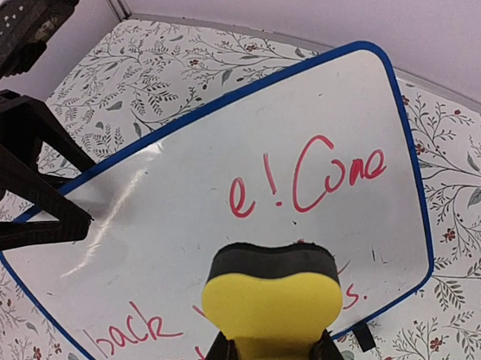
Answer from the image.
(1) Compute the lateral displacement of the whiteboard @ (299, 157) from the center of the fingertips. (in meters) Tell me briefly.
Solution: Just about 0.017 m to the right.
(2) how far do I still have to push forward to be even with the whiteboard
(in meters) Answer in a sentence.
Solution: I'd say 0.097 m.
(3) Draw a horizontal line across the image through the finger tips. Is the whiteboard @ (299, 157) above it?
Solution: Yes.
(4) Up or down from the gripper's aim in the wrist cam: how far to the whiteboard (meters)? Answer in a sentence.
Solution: Go 0.028 m up.
